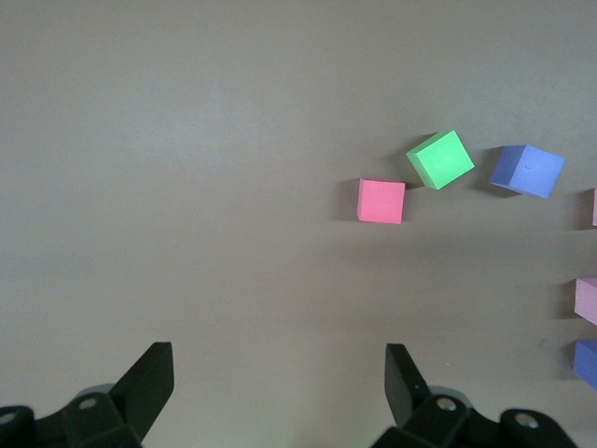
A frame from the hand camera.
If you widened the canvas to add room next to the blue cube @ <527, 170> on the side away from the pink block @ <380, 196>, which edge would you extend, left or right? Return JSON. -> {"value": "right"}
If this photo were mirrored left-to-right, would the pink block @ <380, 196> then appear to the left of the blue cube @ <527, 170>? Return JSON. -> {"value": "no"}
